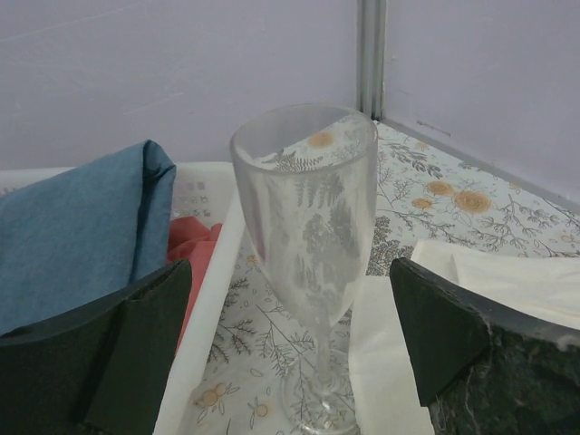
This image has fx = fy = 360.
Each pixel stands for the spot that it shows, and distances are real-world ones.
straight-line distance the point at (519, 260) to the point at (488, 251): 4.5 centimeters
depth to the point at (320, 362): 27.2 centimeters
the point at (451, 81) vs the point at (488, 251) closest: the point at (488, 251)
